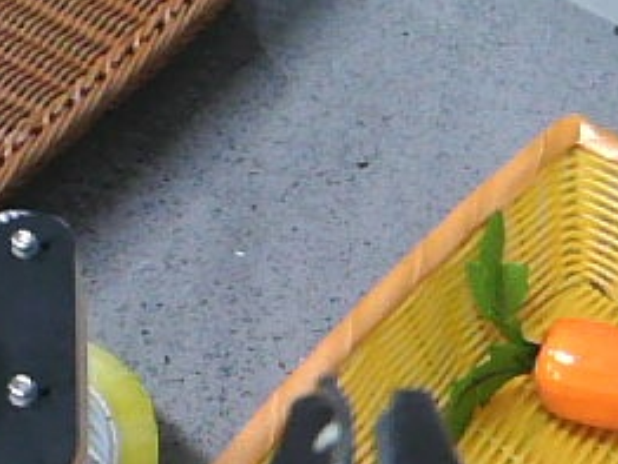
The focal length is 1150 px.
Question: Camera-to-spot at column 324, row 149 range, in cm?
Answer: roughly 58.1 cm

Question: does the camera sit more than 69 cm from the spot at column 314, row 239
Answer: no

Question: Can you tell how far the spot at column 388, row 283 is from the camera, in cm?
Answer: roughly 44.2 cm

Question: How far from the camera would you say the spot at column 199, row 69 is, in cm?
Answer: roughly 61.2 cm

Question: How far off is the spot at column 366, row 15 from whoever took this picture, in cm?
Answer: roughly 65.0 cm

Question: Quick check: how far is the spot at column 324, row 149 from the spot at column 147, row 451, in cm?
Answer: roughly 21.2 cm

